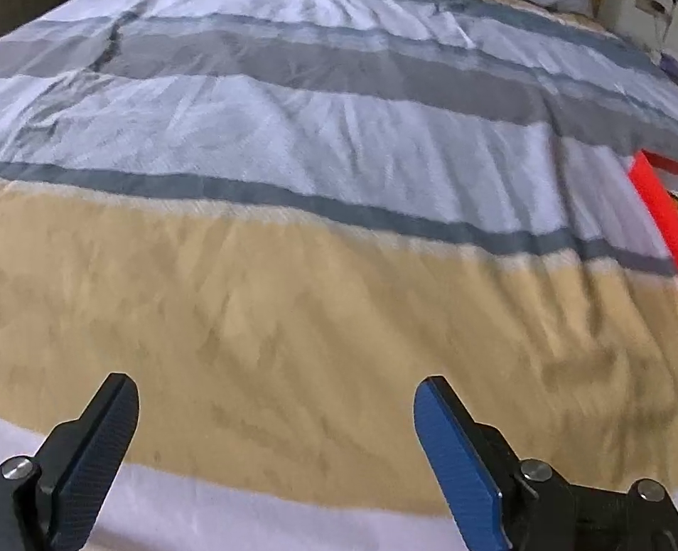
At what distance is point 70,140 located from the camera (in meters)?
0.312

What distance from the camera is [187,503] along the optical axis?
15.7cm

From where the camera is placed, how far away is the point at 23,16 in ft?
3.613

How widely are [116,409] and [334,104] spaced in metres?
0.378

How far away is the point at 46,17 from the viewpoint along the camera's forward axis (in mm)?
595

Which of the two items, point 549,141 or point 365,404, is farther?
point 549,141

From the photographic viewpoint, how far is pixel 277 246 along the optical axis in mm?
265

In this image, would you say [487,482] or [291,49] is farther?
[291,49]

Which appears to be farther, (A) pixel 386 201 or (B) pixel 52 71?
(B) pixel 52 71

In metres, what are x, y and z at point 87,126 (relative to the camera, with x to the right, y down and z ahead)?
(-0.222, -0.135, 0.328)

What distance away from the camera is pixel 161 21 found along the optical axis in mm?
563

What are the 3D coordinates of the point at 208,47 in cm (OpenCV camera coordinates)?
(-15.6, -28.7, 48.0)

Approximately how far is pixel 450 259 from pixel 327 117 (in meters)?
0.187

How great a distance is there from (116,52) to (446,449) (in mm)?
581

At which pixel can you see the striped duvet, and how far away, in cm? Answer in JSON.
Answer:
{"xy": [266, 219], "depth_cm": 27.9}

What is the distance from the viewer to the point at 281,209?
287 mm

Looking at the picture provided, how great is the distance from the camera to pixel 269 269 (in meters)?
0.254

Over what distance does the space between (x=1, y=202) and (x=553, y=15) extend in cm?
155.0
